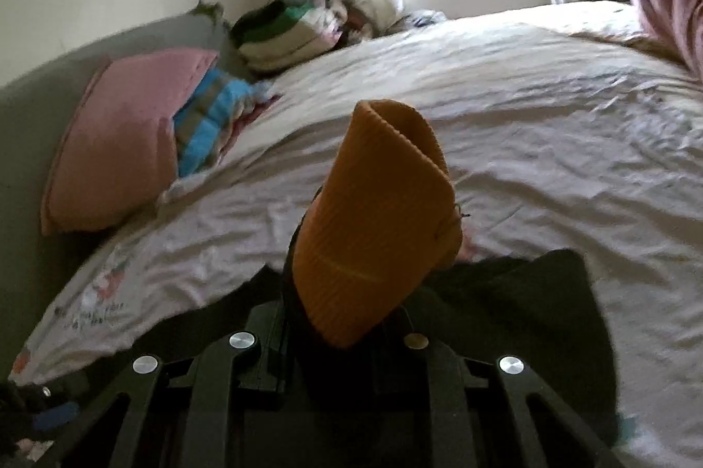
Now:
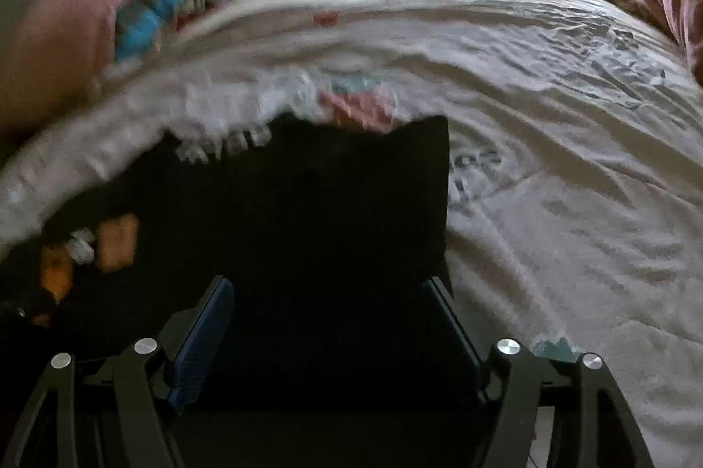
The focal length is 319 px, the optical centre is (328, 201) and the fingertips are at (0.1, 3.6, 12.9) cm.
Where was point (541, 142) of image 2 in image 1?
[599, 250]
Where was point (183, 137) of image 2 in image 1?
[282, 271]
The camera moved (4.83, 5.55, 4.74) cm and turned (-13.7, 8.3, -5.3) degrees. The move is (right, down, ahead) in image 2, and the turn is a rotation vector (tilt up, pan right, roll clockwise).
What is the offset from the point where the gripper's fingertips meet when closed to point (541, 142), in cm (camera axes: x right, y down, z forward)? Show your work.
In image 1: (599, 250)
Lens distortion: too large to triangulate
Depth ~ 20.0 cm
Right of the camera ~ 16.2 cm
Down from the camera ~ -4.5 cm
Offset = (right, down, depth) - fingertips = (16.2, -4.5, 20.0) - (0.1, 3.6, 12.9) = (16.1, -8.1, 7.1) cm
Is that point where the fingertips would close? no
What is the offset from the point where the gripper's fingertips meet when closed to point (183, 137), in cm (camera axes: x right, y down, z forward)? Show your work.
In image 1: (282, 271)
Lens distortion: too large to triangulate
Depth ~ 31.1 cm
Right of the camera ~ -15.4 cm
Down from the camera ~ -6.8 cm
Offset = (right, down, depth) - fingertips = (-15.4, -6.8, 31.1) - (0.1, 3.6, 12.9) = (-15.5, -10.4, 18.2) cm
Is that point where the fingertips would close? no
